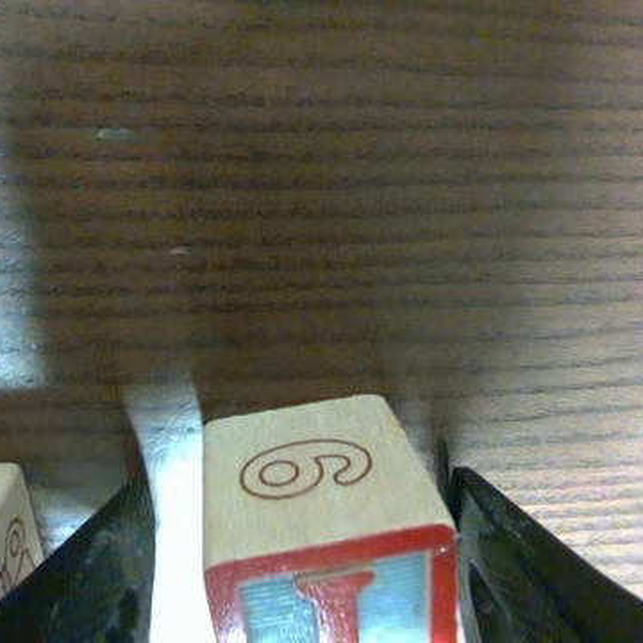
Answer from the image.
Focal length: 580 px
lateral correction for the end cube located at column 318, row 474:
right: 0.5 cm
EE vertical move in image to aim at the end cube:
up
